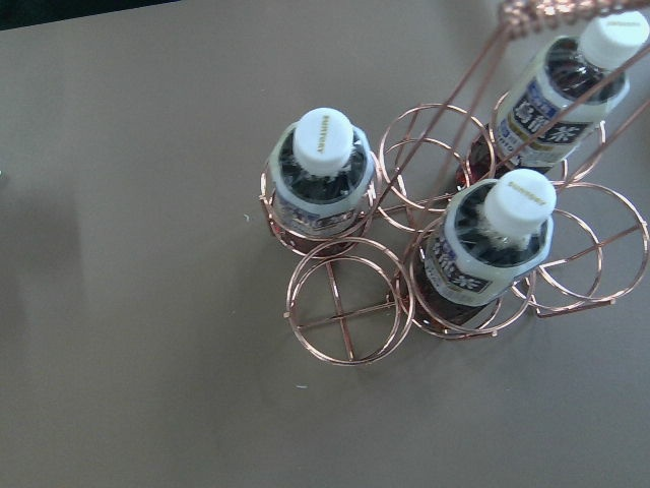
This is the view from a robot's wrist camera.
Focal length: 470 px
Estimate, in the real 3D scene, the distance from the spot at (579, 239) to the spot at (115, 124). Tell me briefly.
Roughly 47 cm.
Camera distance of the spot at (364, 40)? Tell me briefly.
Close to 51 cm.
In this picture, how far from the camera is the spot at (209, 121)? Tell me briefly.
Maybe 48 cm.
